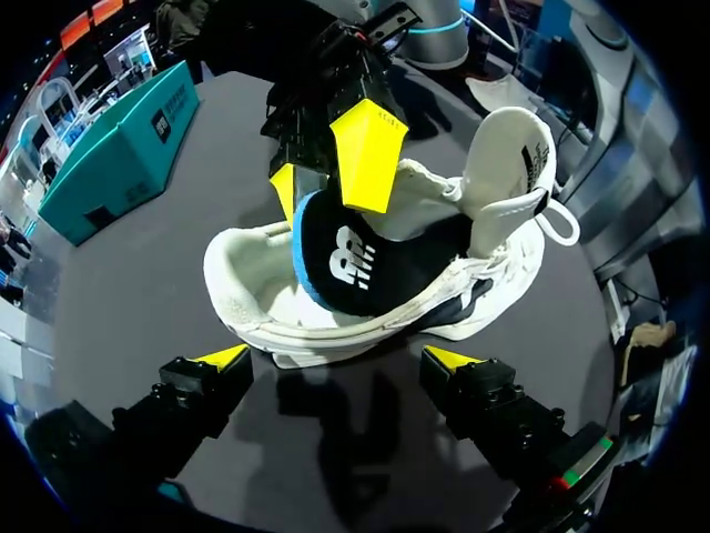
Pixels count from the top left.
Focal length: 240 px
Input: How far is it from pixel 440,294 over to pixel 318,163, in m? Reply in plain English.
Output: Straight line: 0.09 m.
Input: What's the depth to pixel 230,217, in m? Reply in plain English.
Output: Its depth is about 0.25 m.
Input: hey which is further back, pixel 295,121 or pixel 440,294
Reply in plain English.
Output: Pixel 295,121, it's more distant.
